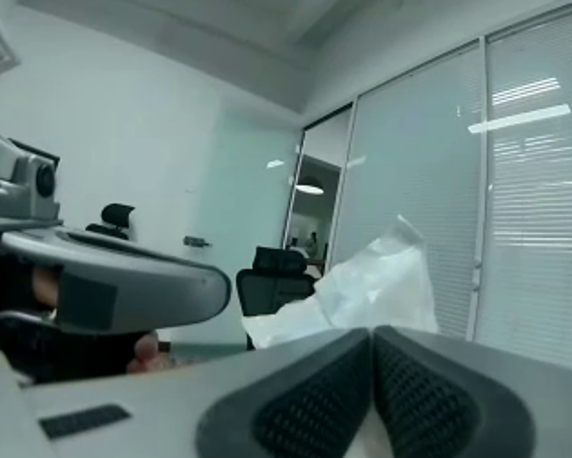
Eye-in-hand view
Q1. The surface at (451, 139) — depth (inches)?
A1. Maybe 44.2 inches.

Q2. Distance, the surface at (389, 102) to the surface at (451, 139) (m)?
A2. Approximately 0.632 metres.

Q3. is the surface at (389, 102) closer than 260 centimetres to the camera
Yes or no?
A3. yes

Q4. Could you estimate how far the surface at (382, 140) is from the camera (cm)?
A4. Roughly 160.6 centimetres.

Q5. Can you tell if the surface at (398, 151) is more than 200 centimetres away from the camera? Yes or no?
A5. no

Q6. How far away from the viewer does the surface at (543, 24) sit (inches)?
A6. I'd estimate 25.9 inches.

